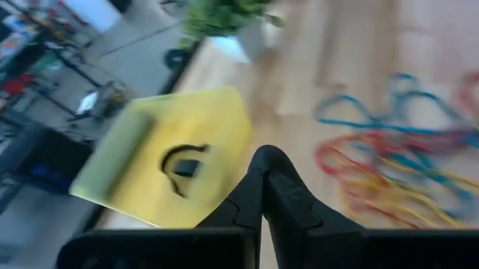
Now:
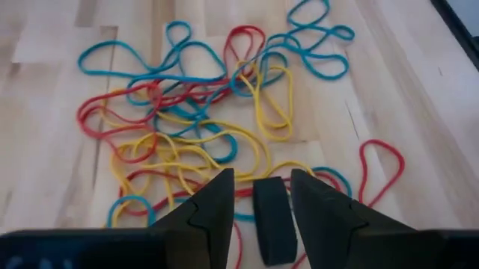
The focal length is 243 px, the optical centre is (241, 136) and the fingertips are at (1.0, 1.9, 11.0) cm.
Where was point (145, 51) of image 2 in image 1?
[368, 103]
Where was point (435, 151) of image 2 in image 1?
out of view
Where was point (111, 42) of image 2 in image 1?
[340, 97]
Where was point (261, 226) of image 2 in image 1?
out of view
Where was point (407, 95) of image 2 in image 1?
out of view
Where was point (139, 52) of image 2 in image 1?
[363, 104]
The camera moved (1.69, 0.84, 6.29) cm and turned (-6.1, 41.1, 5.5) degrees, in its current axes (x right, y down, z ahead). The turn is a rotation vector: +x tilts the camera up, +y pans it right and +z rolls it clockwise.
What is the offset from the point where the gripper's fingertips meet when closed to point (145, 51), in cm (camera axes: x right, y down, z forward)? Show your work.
Match in image 1: (368, 103)
Lens distortion: small
With the camera's turn undone = (368, 103) rotated by (6.1, -41.1, -5.5) degrees = (179, 76)
Shift in x = 179 − 145 = 34 px
Pixels from centre = 179 − 241 = -62 px
Depth = (focal length × move right − pixels from centre × move ahead) / shift = (243 × 1.69 − (-62) × 6.29) / 34 = (410.67 − (-389.98)) / 34 = 800.65 / 34 = 23.5 cm
Right of the camera = (x − centre x) × depth / focal length = (145 − 241) × 23.5 / 243 = -9.3 cm
Down from the camera = (y − centre y) × depth / focal length = (51 − 136) × 23.5 / 243 = -8.2 cm
Offset = (right, down, depth) − fingertips = (-9.3, -8.2, 23.5) − (1.0, 1.9, 11.0) = (-10.3, -10.1, 12.5) cm
Between the fingers? no
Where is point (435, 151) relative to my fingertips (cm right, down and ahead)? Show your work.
Match in image 1: out of view, so can't triangulate
Depth by eye ≈ 20.1 cm
Right of the camera ≈ 16.3 cm
Down from the camera ≈ 1.2 cm
Offset = (right, down, depth) − fingertips = (16.3, 1.2, 20.1) − (1.0, 1.9, 11.0) = (15.3, -0.7, 9.1) cm
Between the fingers? no
